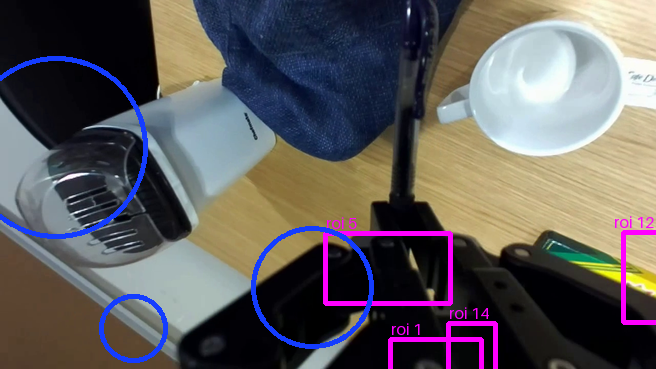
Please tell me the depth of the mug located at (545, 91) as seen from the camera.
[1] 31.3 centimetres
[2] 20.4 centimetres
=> [1] 31.3 centimetres
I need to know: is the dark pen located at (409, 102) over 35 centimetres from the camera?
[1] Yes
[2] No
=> [2] No
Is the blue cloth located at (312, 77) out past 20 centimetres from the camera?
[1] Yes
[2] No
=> [1] Yes
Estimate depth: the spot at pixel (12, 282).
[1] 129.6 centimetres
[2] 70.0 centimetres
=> [2] 70.0 centimetres
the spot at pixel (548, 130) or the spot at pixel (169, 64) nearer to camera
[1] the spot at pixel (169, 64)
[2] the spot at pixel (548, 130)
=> [2] the spot at pixel (548, 130)
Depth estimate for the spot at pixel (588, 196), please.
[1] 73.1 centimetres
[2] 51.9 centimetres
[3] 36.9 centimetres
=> [3] 36.9 centimetres
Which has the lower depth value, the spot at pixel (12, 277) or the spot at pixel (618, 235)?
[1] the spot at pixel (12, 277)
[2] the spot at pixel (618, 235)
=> [2] the spot at pixel (618, 235)
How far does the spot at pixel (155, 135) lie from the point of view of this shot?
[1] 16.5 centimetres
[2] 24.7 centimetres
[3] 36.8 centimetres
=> [3] 36.8 centimetres
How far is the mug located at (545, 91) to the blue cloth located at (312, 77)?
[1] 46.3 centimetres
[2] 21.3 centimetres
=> [2] 21.3 centimetres
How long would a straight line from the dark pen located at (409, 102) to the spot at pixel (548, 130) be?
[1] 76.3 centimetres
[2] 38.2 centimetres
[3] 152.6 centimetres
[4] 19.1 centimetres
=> [4] 19.1 centimetres
